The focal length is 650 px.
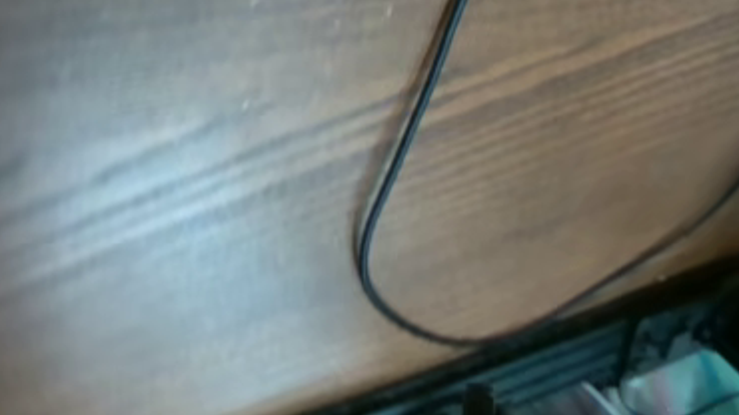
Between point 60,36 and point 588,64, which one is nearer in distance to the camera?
point 60,36

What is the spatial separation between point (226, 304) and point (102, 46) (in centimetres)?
13.5

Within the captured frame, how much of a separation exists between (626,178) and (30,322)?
0.317 meters

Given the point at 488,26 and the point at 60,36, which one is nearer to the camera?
the point at 60,36

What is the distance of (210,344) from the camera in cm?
33.2

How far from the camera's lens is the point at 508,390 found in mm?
428

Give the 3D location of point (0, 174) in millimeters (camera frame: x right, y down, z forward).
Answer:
(-133, -12, 248)

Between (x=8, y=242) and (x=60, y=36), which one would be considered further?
(x=8, y=242)

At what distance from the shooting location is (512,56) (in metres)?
0.298

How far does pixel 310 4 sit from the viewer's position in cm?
25.2

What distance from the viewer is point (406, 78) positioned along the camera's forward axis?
28.5 cm

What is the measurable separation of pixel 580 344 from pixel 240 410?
22.6 cm

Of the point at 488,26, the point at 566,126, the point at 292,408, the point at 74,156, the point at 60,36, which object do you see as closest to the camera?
the point at 60,36

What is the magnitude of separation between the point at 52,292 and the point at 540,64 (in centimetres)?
23.9

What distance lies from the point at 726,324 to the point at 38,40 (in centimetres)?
44.6

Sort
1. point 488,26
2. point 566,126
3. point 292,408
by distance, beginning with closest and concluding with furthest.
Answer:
point 488,26
point 566,126
point 292,408

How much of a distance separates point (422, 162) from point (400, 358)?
0.139 meters

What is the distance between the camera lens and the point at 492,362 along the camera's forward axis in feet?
1.372

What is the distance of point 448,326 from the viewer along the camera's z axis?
39.4cm

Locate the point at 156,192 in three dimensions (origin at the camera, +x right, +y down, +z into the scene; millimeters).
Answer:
(-86, -6, 274)

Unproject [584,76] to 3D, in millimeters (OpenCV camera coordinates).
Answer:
(109, -66, 320)

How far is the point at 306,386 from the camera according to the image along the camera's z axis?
37.8 centimetres

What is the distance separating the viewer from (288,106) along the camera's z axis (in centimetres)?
27.2
